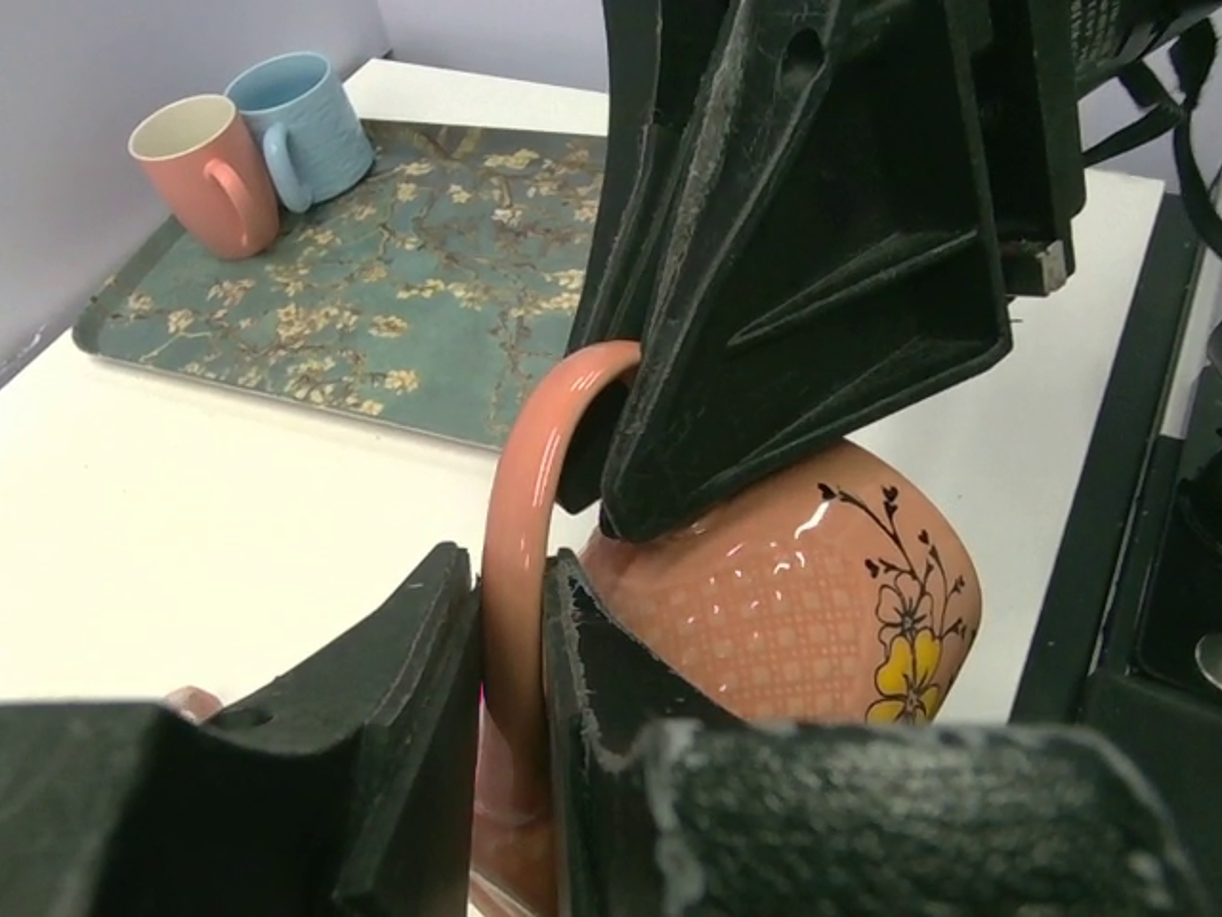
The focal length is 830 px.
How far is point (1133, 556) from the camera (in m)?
0.396
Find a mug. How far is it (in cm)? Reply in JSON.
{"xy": [289, 96], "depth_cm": 68.8}
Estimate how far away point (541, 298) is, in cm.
57.3
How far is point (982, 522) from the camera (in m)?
0.424
